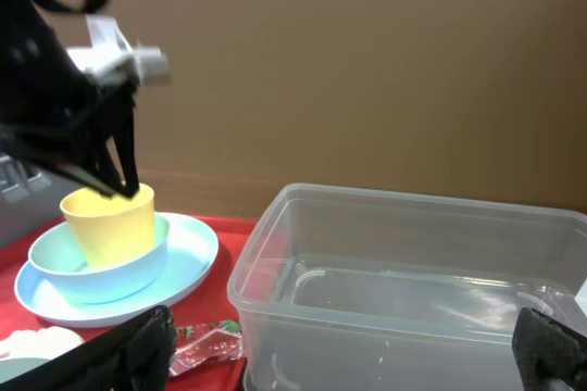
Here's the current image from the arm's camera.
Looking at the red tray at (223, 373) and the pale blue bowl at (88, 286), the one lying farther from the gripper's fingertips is the pale blue bowl.
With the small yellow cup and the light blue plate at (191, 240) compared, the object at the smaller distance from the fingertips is the small yellow cup.
